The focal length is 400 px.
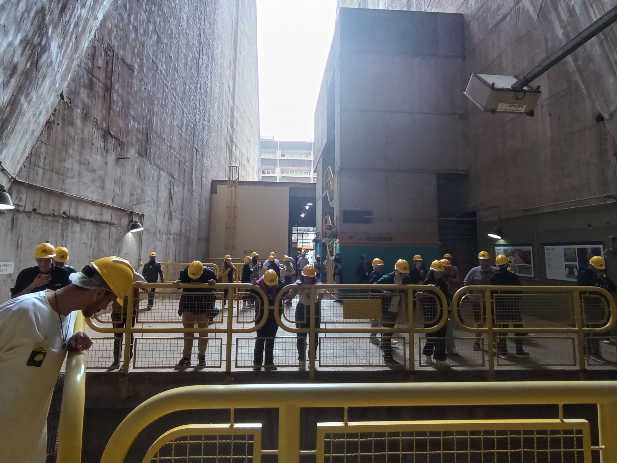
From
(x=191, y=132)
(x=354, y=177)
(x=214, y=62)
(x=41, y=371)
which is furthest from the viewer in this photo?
(x=214, y=62)

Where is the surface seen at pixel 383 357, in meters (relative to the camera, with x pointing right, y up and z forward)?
(1.14, -1.88, 6.14)

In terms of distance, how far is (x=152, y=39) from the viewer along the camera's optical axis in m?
13.5

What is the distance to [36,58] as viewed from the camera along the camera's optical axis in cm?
544

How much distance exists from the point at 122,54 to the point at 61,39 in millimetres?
5638

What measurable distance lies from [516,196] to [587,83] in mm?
4574

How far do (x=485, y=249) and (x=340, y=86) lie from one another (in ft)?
27.8

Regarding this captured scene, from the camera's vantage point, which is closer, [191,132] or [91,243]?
[91,243]

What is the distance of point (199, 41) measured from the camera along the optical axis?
20261 mm

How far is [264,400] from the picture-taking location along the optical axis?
1962mm

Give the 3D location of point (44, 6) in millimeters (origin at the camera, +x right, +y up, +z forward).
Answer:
(-3344, 2864, 4937)

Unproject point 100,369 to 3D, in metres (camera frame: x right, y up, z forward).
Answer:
(-2.77, -1.83, 5.48)

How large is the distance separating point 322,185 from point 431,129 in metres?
7.59

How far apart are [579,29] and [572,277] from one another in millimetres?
5771

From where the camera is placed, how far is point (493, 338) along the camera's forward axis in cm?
608

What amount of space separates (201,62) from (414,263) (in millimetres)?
17535

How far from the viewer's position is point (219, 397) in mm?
1929

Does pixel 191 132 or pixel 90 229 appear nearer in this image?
pixel 90 229

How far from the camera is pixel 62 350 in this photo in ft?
6.71

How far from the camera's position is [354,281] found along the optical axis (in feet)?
47.3

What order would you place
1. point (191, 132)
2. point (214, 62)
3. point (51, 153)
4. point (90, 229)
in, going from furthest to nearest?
point (214, 62) > point (191, 132) > point (90, 229) > point (51, 153)

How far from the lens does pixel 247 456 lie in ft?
6.88

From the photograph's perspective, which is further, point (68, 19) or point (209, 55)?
point (209, 55)
